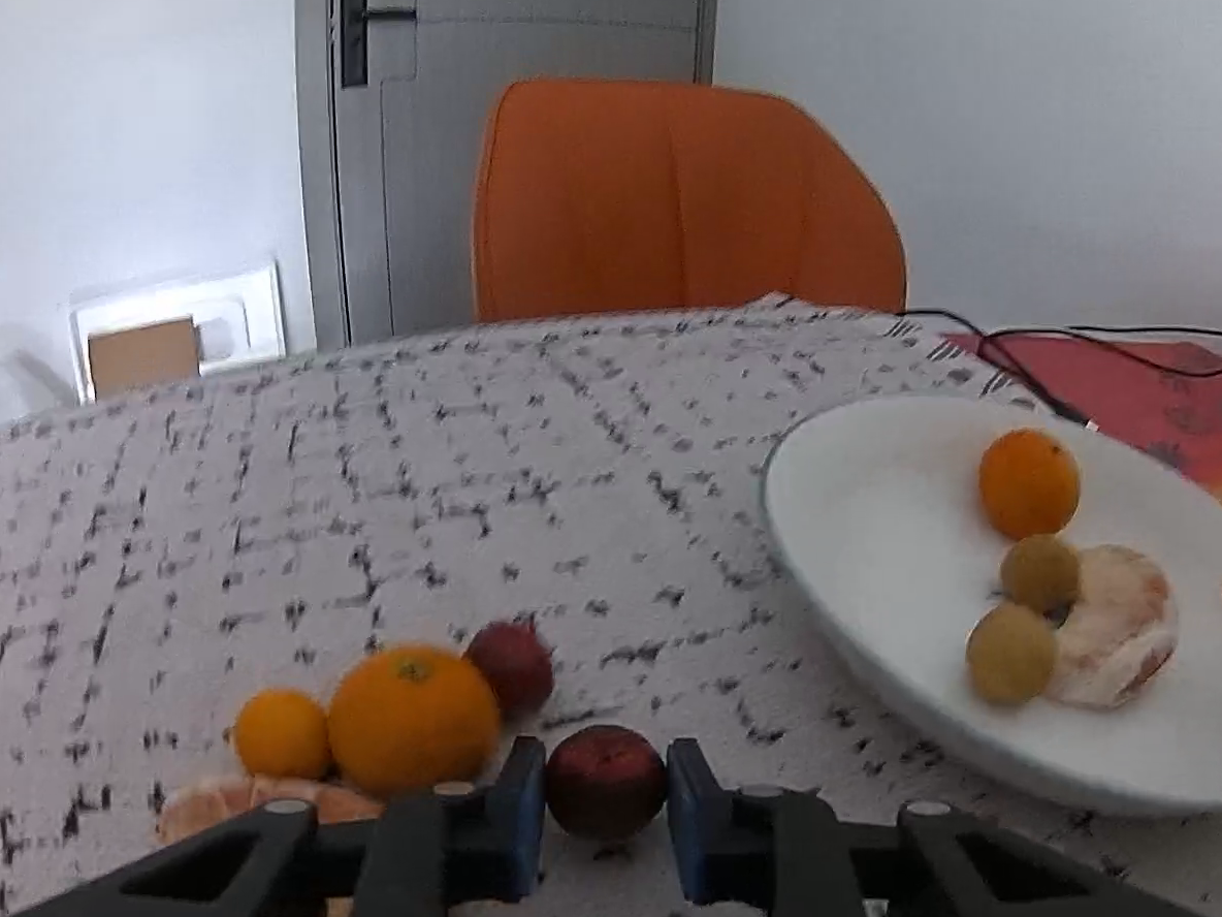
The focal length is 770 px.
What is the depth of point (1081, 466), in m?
0.268
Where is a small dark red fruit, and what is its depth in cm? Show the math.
Location: (604, 782)
Edges: (606, 725), (606, 842)
Size in the image = 842 − 725 = 117 px
True size ≈ 2.2 cm
Depth = focal length × true size / size in the image = 770 × 2.2 / 117 = 14.5 cm
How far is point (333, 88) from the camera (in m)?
1.213
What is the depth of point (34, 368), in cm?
126.7
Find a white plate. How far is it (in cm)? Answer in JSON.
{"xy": [878, 526], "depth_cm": 24.9}
